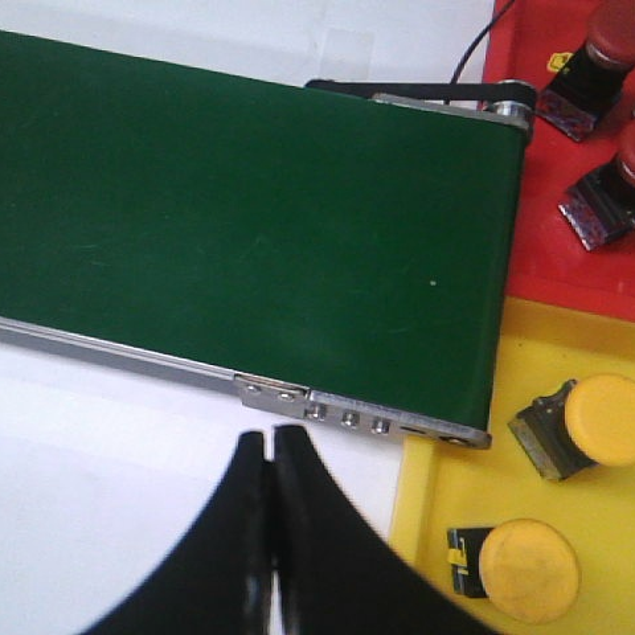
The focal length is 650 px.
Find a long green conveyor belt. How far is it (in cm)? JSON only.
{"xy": [208, 221], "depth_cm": 31.0}
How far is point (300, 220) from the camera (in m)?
0.308
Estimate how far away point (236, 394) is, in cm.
35.5
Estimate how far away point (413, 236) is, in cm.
30.4
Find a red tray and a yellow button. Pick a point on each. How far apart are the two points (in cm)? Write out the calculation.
Red tray: pixel (634, 278), depth ≈ 36.3 cm
Yellow button: pixel (613, 422), depth ≈ 26.9 cm
Gap in the image plane ≈ 8.7 cm
Depth gap = 36.3 − 26.9 = 9.4 cm
Straight-line distance = √(gap in the image plane² + depth gap²) = √(8.7² + 9.4²) = 12.8 cm
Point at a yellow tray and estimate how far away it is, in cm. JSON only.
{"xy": [625, 519], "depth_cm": 32.6}
